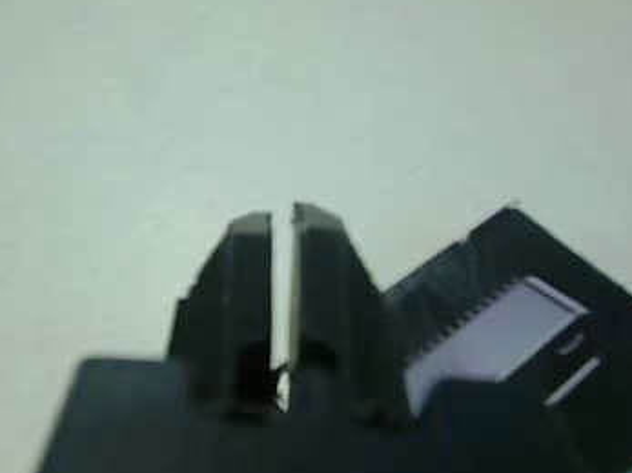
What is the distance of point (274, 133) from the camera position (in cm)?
15.7

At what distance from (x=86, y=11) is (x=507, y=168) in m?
0.152

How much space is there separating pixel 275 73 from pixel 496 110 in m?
0.068

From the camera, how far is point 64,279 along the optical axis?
0.409ft

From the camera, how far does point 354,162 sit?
152 mm

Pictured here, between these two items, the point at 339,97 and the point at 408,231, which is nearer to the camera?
the point at 408,231

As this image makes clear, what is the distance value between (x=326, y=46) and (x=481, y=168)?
0.068 m

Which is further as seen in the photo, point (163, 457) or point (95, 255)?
point (95, 255)

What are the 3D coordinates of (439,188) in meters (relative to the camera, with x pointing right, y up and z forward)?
(0.033, 0.013, 0.147)

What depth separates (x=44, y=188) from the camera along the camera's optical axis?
0.463 feet

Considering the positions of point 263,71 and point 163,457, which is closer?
point 163,457

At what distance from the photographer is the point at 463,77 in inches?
6.89

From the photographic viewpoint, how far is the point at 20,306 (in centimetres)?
12.0

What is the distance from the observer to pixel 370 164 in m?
0.151

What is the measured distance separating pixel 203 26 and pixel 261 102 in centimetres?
4.4

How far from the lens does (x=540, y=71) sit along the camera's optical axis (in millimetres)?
178

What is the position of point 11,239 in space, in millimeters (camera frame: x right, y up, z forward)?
(-77, -1, 131)

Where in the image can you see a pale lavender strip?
[501, 328]
